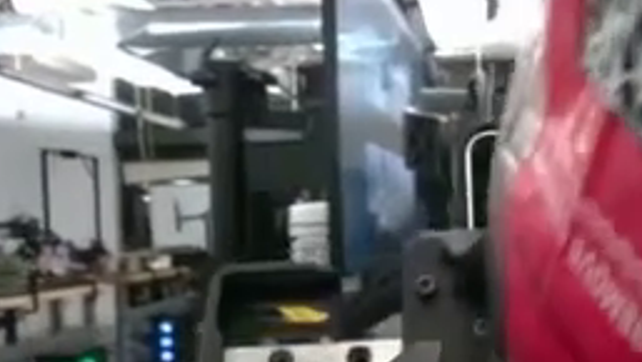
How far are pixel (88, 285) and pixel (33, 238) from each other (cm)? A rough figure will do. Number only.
47
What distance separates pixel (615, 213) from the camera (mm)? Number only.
76
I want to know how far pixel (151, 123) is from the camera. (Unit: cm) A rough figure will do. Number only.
598
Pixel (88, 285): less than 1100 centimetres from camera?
Yes.
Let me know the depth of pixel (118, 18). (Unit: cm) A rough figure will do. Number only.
559
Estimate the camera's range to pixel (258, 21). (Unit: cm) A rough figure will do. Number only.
530
